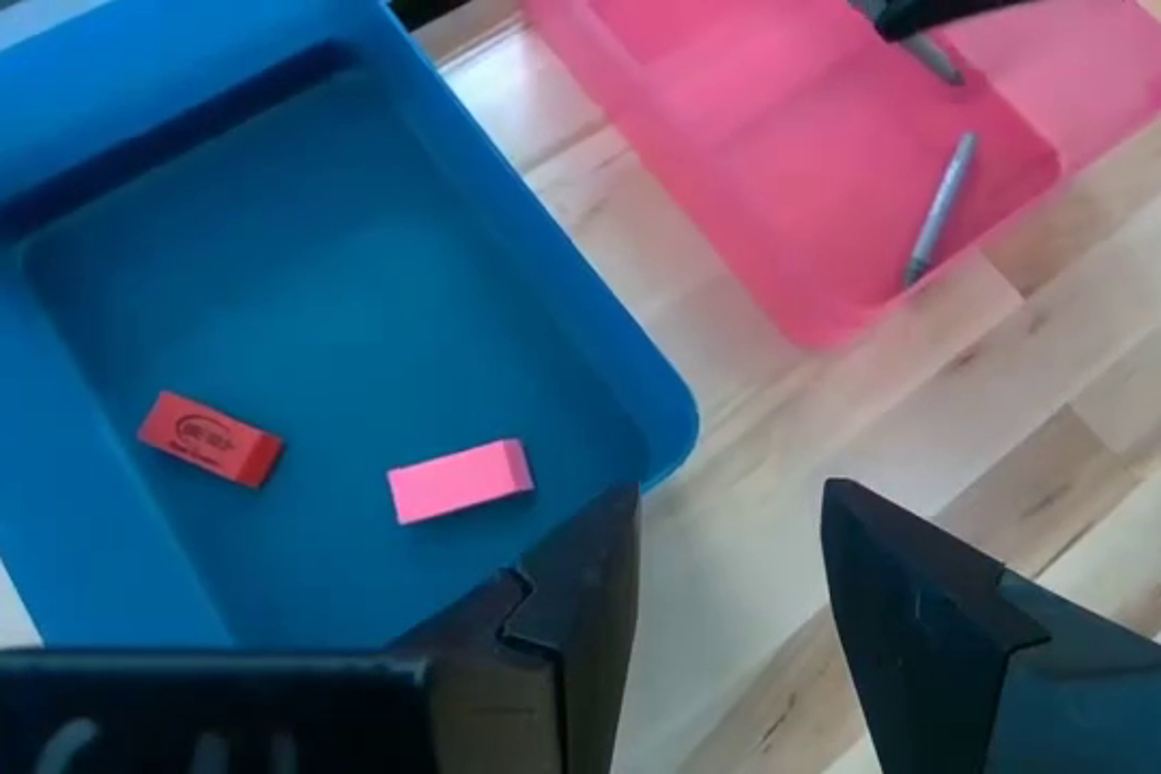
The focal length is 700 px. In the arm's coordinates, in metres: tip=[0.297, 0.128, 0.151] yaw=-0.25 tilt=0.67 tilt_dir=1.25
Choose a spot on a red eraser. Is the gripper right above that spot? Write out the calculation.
Red eraser: pixel (211, 439)
Spot straight below the gripper: (683, 579)
Offset right in the image ≈ -0.179 m
Offset up in the image ≈ 0.048 m
Image right, in the arm's axes = (cos(yaw), sin(yaw)) = (cos(-0.25), sin(-0.25)) = (0.969, -0.247)
Image up, in the arm's axes = (-sin(yaw), cos(yaw)) = (0.247, 0.969)
Move = offset right · image right + offset up · image up = -0.179 · (0.969, -0.247) + 0.048 · (0.247, 0.969) = (-0.162, 0.091) m
New position = tip + move = (0.297, 0.128) + (-0.162, 0.091) = (0.135, 0.219) m
Distance to move = √((-0.162)² + 0.091²) = 0.186 m
Lined up (within 0.02 m)? 0.186 ≥ 0.02, so no
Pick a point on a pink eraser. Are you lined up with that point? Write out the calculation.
Pink eraser: pixel (459, 482)
Spot straight below the gripper: (683, 579)
Offset right in the image ≈ -0.085 m
Offset up in the image ≈ 0.034 m
Image right, in the arm's axes = (cos(yaw), sin(yaw)) = (cos(-0.25), sin(-0.25)) = (0.969, -0.247)
Image up, in the arm's axes = (-sin(yaw), cos(yaw)) = (0.247, 0.969)
Move = offset right · image right + offset up · image up = -0.085 · (0.969, -0.247) + 0.034 · (0.247, 0.969) = (-0.074, 0.054) m
New position = tip + move = (0.297, 0.128) + (-0.074, 0.054) = (0.223, 0.182) m
Distance to move = √((-0.074)² + 0.054²) = 0.092 m
Lined up (within 0.02 m)? 0.092 ≥ 0.02, so no
